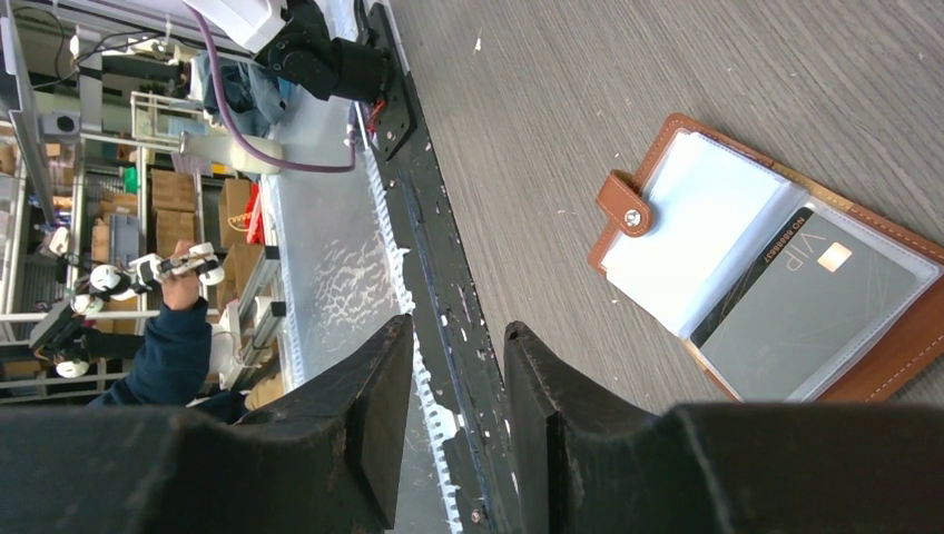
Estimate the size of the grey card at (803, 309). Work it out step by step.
Actual span ~ 8.5 cm
Endpoints: (732, 387), (864, 243)
Span in pixels = sqrt((864 - 732)**2 + (387 - 243)**2) = 195 px
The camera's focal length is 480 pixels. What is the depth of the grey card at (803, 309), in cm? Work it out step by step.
Distance = focal length * actual span / span in pixels = 480 * 8.5 / 195 = 20.9 cm
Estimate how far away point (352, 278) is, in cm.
63.6
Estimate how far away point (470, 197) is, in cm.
43.8
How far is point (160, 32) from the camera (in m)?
0.70
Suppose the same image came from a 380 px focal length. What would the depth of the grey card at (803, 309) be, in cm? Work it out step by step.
Distance = focal length * actual span / span in pixels = 380 * 8.5 / 195 = 16.6 cm
